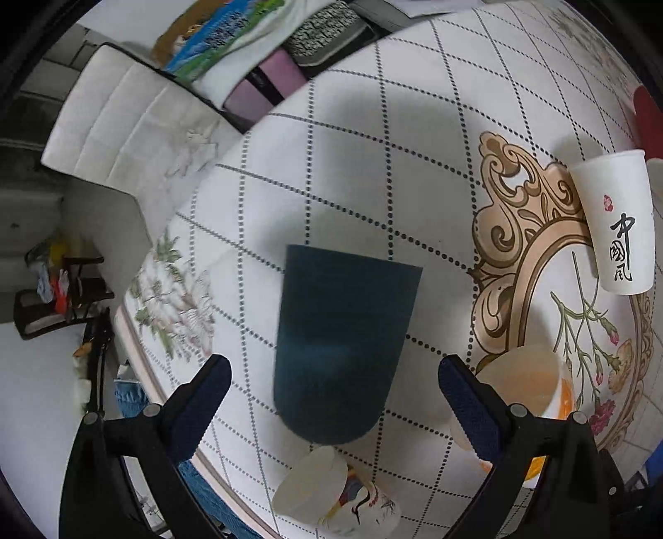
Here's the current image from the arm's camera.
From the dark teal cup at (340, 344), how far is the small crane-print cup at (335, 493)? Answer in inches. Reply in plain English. Between the dark teal cup at (340, 344) and the small crane-print cup at (335, 493), the distance is 4.6 inches.
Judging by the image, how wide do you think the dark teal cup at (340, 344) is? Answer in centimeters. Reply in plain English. To grasp the dark teal cup at (340, 344), the gripper must open about 6.6 centimeters.
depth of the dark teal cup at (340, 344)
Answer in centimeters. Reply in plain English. The distance from the camera to the dark teal cup at (340, 344) is 11.5 centimeters.
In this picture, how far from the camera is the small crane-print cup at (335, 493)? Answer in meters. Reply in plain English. From the lens, the small crane-print cup at (335, 493) is about 0.129 meters away.
